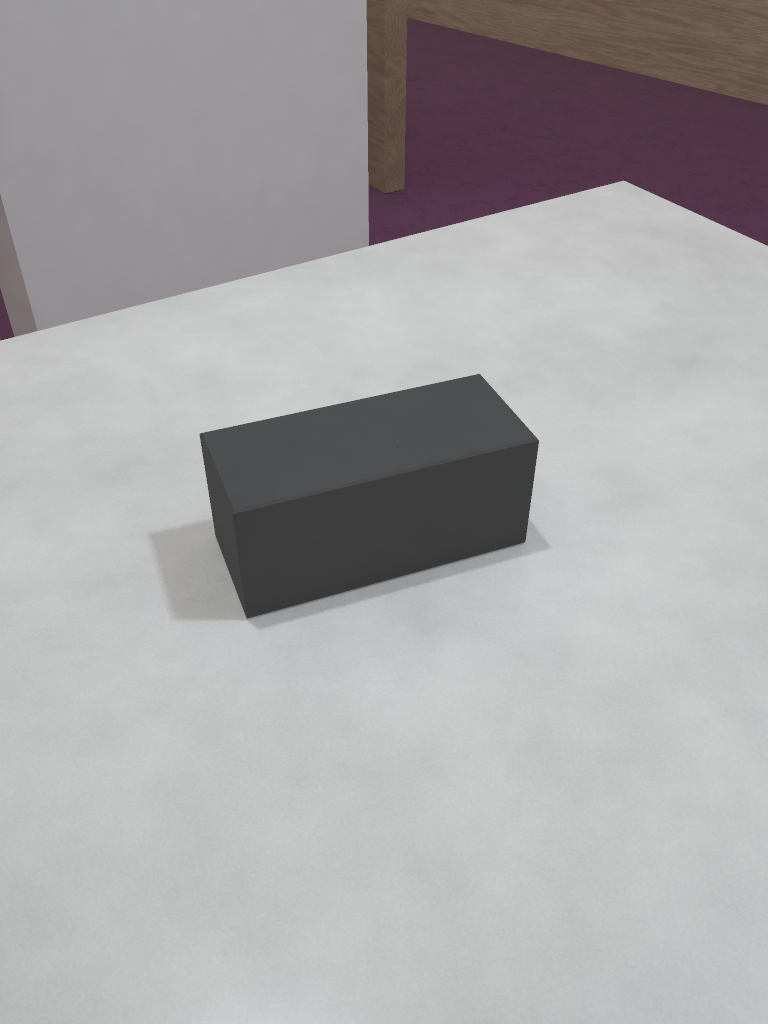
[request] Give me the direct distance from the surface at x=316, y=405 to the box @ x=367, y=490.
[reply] around 4.9 in
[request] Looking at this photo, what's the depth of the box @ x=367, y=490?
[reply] around 11.5 in
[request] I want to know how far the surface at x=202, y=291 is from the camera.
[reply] around 19.3 in
